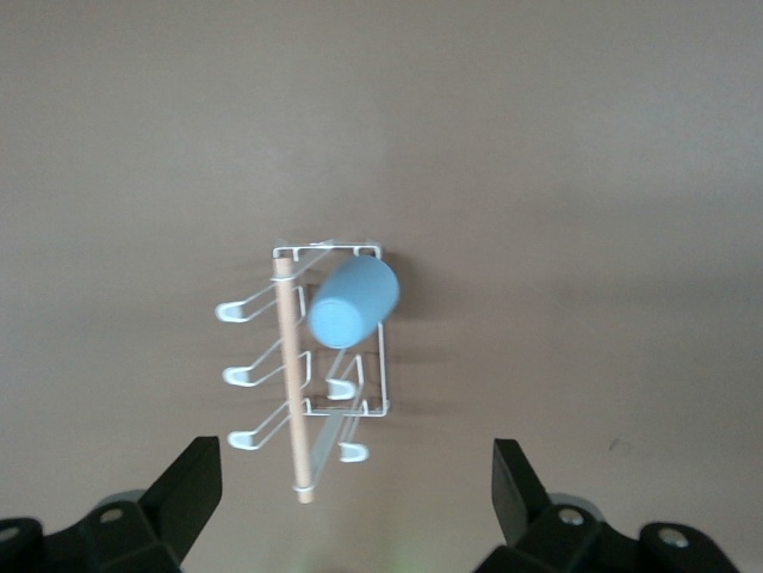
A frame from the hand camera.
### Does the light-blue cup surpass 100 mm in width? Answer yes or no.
No.

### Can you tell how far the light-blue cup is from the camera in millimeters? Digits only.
438

